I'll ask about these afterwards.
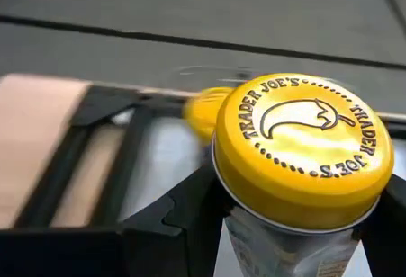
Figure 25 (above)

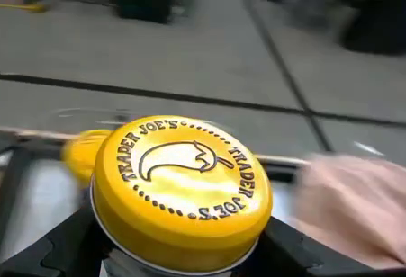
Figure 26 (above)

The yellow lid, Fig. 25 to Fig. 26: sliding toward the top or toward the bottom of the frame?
Toward the bottom
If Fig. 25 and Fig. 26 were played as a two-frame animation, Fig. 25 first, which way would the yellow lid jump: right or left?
Left
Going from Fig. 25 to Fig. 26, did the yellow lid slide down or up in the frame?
Down
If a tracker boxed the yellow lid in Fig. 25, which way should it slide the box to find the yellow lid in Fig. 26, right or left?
Left
